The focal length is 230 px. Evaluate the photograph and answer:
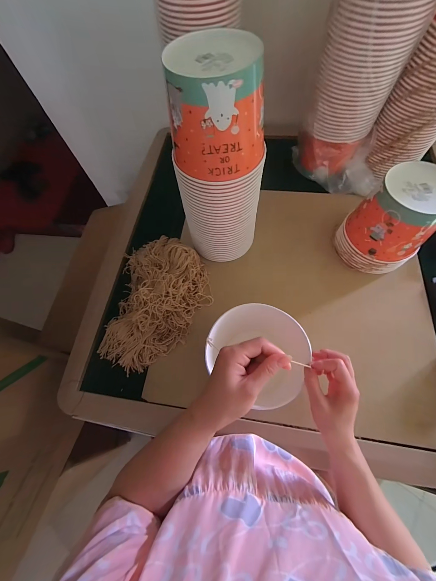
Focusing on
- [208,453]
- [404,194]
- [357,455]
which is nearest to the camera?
[357,455]

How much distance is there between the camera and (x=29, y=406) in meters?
0.530

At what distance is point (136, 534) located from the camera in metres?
0.239

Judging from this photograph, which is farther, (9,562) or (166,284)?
(9,562)

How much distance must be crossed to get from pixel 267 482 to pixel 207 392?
209 millimetres

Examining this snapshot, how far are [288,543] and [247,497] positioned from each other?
0.062m

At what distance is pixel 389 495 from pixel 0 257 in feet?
8.183

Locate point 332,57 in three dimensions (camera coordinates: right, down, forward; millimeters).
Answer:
(221, -448, 449)

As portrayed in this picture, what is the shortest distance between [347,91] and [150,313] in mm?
612

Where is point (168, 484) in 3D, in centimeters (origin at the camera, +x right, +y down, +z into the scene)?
(-6.2, 24.4, 29.4)

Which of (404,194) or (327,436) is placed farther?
(404,194)

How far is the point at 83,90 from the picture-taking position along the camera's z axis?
89.0 cm

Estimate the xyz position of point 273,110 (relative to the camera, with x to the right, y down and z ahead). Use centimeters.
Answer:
(19.0, -61.3, 79.3)

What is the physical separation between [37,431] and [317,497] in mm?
622

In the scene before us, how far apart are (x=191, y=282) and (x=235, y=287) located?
0.366 metres

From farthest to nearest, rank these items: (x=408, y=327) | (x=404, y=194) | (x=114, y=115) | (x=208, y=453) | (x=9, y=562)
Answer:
(x=114, y=115) > (x=9, y=562) > (x=408, y=327) > (x=404, y=194) > (x=208, y=453)

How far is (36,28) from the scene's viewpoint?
73.2 centimetres

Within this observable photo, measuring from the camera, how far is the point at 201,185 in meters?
0.403

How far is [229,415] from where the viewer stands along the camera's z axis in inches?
9.67

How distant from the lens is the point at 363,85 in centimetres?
46.1

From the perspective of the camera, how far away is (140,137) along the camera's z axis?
3.631ft

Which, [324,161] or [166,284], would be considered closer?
[166,284]

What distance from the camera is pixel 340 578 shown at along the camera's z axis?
0.733ft
